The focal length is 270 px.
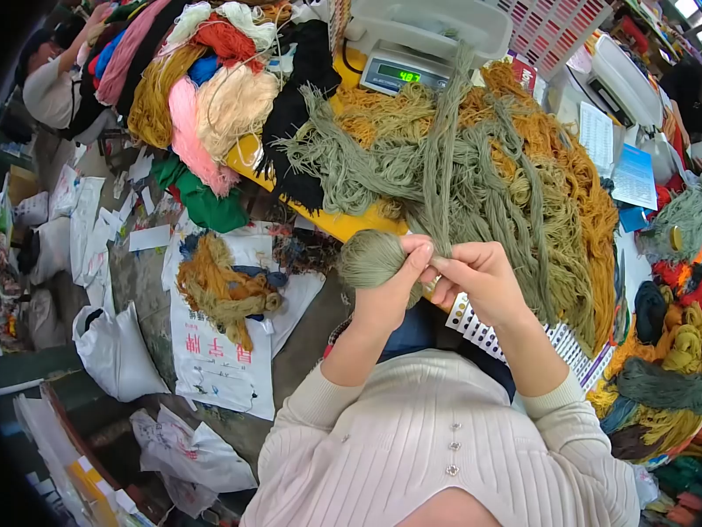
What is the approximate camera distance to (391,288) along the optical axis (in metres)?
0.241

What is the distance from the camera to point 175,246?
1092mm

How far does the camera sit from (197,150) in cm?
41.8

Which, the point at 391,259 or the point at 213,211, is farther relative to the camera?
the point at 213,211

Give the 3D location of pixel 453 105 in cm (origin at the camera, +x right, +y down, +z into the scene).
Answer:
(14.2, -22.8, 32.0)

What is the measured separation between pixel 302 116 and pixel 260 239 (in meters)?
0.703

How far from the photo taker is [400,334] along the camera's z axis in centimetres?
45.7

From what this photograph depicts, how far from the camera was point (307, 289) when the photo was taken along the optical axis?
102.8cm

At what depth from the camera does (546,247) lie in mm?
336

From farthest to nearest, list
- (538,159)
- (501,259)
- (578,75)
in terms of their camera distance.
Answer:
1. (578,75)
2. (538,159)
3. (501,259)

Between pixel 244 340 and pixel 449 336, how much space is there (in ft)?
2.737

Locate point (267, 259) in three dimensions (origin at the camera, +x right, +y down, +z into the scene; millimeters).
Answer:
(-335, -16, 1042)

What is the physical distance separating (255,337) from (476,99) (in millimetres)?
1083

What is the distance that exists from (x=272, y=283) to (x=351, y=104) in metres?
0.755

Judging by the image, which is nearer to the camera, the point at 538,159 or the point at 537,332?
the point at 537,332

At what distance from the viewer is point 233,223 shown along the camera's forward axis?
2.425 feet

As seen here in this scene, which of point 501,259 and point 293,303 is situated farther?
point 293,303

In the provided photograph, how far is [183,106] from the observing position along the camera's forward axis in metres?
0.346

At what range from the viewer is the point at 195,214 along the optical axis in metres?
0.700

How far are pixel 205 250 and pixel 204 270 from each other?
0.109 m

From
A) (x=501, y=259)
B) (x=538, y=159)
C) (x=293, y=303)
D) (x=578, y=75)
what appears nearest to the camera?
(x=501, y=259)

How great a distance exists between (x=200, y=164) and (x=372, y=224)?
369mm

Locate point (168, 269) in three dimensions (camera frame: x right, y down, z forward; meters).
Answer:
(-0.880, 0.034, 1.081)
